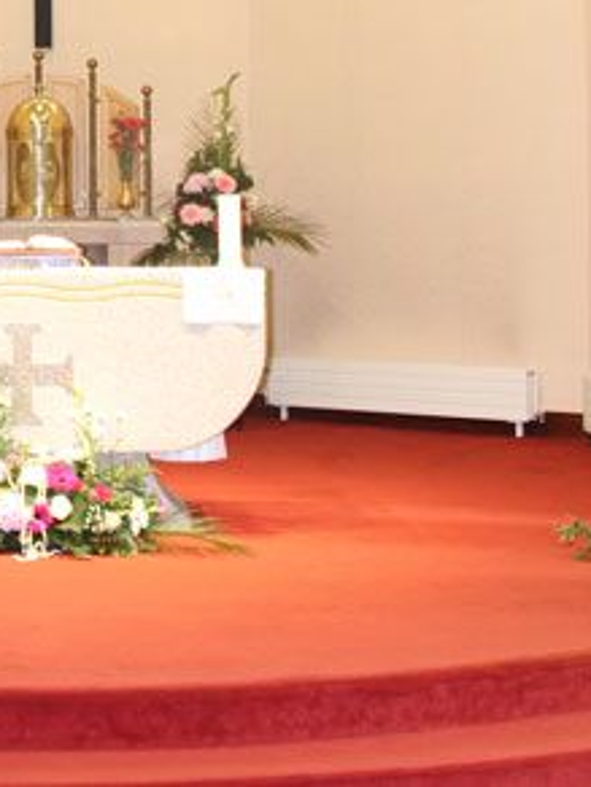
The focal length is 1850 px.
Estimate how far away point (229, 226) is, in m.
6.117
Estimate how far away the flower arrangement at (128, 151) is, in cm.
1016.4
